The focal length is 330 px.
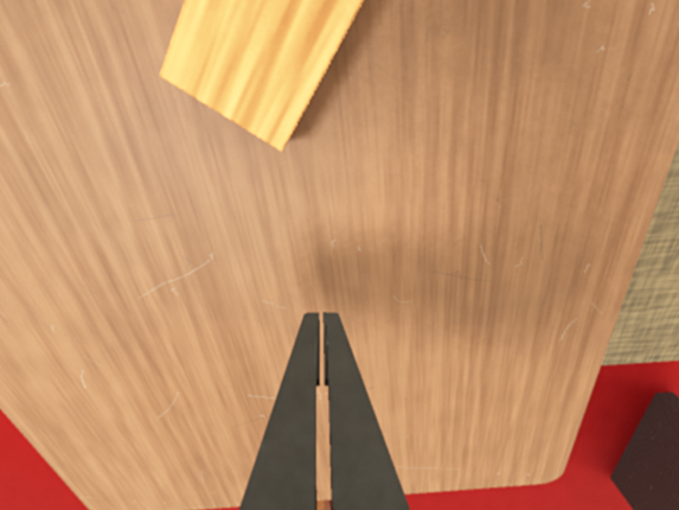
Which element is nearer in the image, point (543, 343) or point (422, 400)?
point (543, 343)

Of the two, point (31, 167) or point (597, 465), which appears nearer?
point (31, 167)

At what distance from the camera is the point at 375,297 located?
20.2cm

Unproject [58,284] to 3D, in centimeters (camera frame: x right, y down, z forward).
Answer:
(-16.6, 1.7, 18.9)

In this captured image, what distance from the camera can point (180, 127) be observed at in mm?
154

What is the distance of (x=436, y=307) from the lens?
0.21 metres

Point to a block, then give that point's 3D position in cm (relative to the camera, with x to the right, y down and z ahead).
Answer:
(261, 45), at (-2.7, -7.3, 11.6)

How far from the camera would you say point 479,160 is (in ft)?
0.55

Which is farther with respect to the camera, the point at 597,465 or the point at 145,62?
the point at 597,465

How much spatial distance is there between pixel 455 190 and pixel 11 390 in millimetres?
327

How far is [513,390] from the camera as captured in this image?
24.4 centimetres

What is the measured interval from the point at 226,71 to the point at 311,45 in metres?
0.03

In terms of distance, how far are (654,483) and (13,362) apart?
2293mm

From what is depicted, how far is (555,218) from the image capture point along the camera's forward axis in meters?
0.18

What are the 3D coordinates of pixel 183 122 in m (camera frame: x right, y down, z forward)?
(-0.073, -0.062, 0.153)

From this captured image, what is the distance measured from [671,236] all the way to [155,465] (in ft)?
1.30

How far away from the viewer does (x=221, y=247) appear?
183mm

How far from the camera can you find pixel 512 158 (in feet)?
0.55
